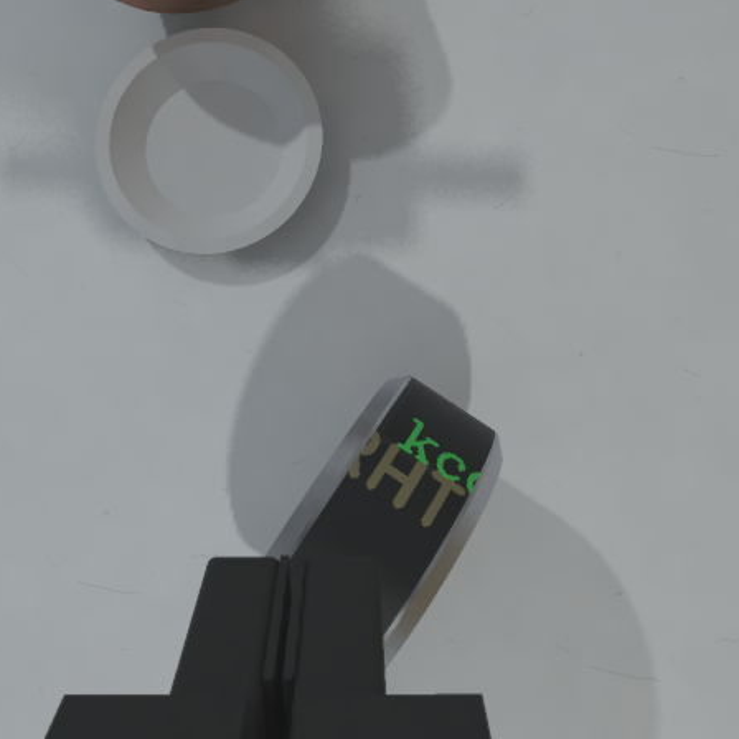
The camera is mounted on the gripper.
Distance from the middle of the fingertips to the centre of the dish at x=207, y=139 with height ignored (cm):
12.3
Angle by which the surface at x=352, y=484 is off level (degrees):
20
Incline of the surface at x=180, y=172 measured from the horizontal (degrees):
0
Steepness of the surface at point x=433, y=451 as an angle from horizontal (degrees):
46
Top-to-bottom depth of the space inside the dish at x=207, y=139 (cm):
0.8
